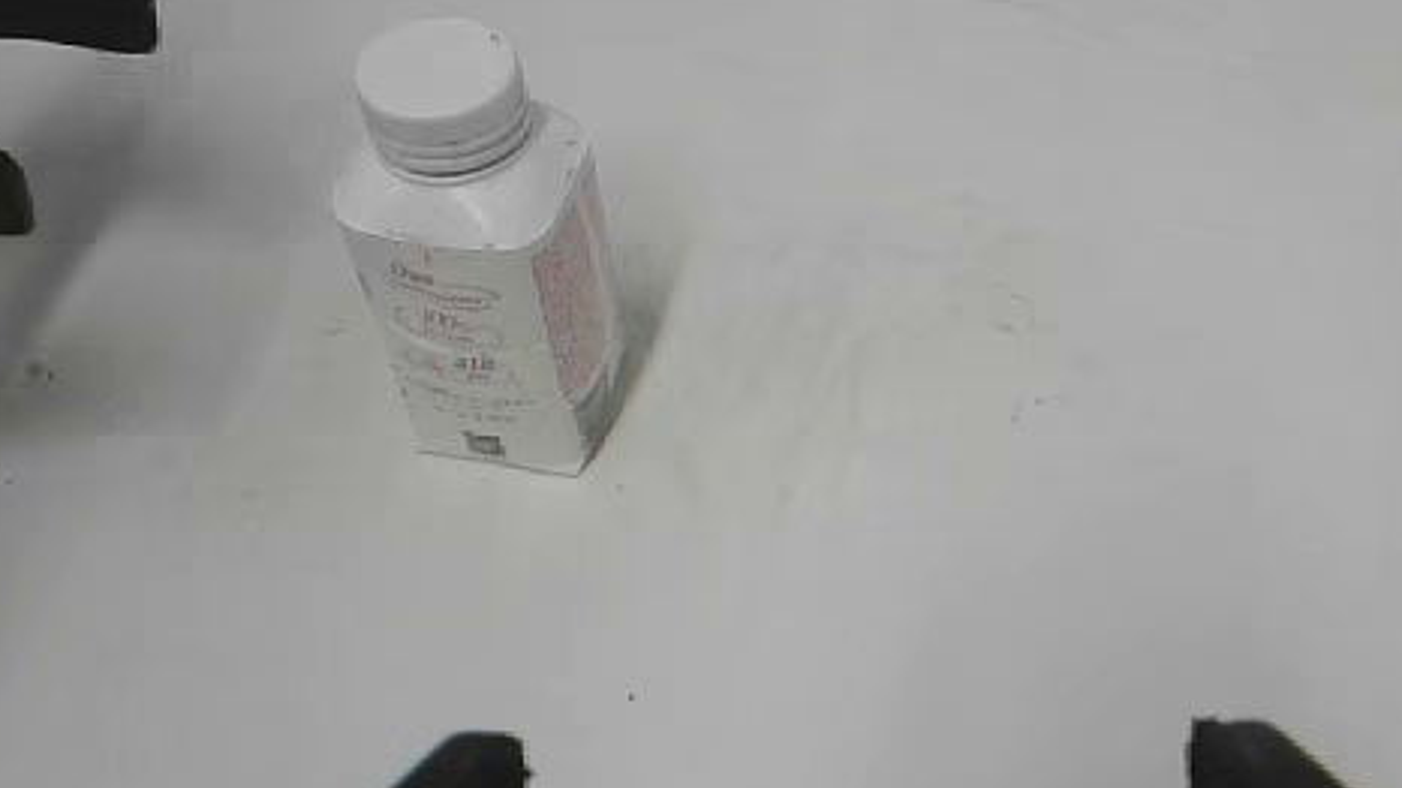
### Check the length of the bottle at column 491, row 266.
Around 125 millimetres long.

### Is the bottle at column 491, row 266 more than 34 millimetres in width?
yes

### The bottle at column 491, row 266 is how far from the camera?
I'd estimate 368 millimetres.

